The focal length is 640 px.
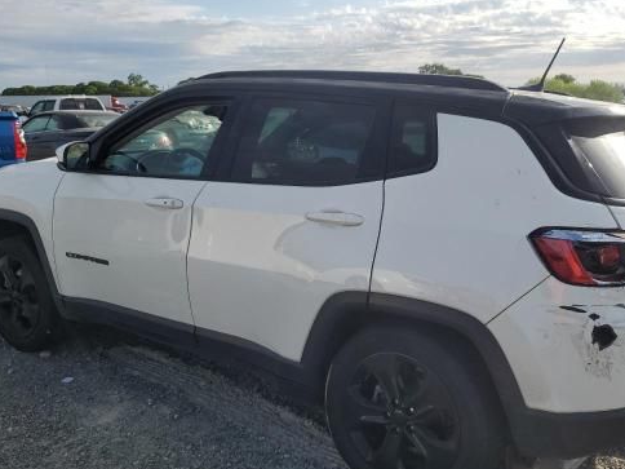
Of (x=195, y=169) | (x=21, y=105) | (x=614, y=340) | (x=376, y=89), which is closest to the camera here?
(x=614, y=340)

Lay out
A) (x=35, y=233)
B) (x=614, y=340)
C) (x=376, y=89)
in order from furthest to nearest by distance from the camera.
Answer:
(x=35, y=233) > (x=376, y=89) > (x=614, y=340)

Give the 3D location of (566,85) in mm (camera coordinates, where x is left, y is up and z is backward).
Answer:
(-8754, 5122, -21735)

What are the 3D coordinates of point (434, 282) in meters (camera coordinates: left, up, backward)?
(-0.47, -0.18, -2.42)

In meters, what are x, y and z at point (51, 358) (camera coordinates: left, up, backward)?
(1.77, -0.84, -4.38)

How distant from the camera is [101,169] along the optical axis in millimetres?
3788

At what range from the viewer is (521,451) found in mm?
2394

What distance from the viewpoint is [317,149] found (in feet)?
9.63

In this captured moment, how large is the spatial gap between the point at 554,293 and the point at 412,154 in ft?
2.69

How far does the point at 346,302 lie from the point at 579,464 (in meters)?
1.16

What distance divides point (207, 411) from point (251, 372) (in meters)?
0.51

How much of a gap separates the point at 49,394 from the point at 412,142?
268 centimetres

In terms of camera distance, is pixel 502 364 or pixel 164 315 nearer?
pixel 502 364

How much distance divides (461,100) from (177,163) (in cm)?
162

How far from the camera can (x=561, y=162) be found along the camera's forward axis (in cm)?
231

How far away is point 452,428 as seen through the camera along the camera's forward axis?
98.6 inches

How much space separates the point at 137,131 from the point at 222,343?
135 centimetres

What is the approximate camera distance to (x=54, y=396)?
3832 mm

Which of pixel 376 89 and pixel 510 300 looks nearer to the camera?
pixel 510 300

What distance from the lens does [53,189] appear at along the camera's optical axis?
400 cm

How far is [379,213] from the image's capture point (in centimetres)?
260

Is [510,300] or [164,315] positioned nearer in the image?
[510,300]

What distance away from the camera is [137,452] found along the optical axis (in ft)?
10.5
